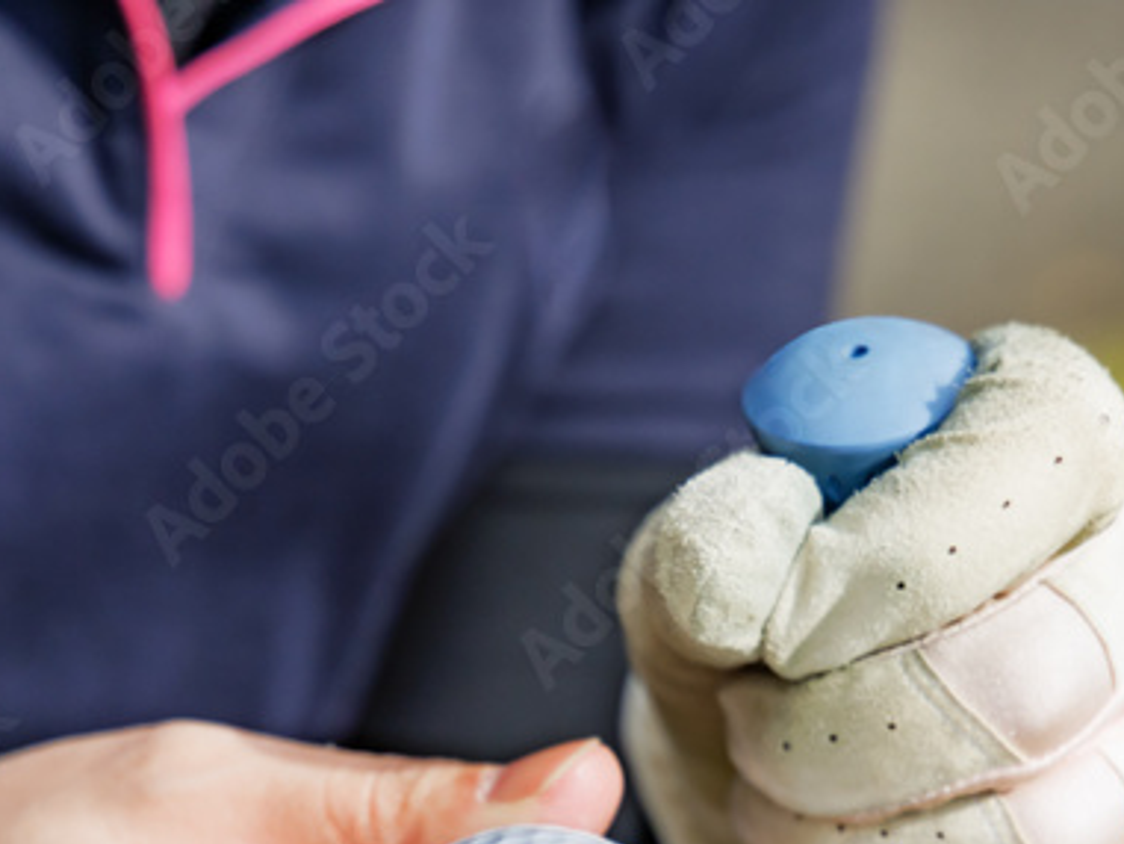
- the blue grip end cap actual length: 0.028 m
